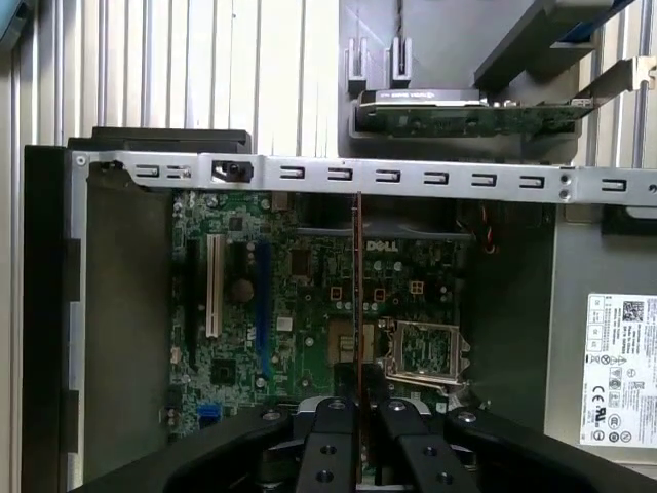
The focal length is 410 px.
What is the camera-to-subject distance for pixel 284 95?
13.92 inches

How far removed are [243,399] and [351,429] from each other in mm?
278

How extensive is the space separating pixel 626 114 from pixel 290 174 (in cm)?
32.9

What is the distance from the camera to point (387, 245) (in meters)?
0.34

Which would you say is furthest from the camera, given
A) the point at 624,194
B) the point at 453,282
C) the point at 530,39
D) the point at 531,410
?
the point at 453,282

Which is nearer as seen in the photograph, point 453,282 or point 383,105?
point 383,105

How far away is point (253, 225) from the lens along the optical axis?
1.147 feet

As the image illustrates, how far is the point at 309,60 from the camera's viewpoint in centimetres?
35.2

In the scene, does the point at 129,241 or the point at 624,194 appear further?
the point at 129,241

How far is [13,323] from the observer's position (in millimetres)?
369

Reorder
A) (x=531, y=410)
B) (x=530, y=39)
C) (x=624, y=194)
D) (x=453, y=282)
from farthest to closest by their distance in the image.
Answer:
(x=453, y=282) > (x=530, y=39) > (x=531, y=410) > (x=624, y=194)

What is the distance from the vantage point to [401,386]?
34.9 centimetres

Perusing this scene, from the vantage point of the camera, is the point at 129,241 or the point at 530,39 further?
the point at 129,241

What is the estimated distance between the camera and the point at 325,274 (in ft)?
1.14

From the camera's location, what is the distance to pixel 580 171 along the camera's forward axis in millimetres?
184

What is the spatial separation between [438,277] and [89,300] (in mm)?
259

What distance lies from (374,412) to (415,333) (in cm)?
23.2

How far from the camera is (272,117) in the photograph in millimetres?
355

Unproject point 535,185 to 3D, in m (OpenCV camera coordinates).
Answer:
(0.095, -0.030, 0.185)

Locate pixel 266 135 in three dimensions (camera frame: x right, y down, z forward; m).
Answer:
(-0.055, -0.101, 0.355)

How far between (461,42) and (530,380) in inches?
10.88

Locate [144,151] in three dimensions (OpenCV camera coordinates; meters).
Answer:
(-0.096, -0.052, 0.210)

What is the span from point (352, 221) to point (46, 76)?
0.34 m
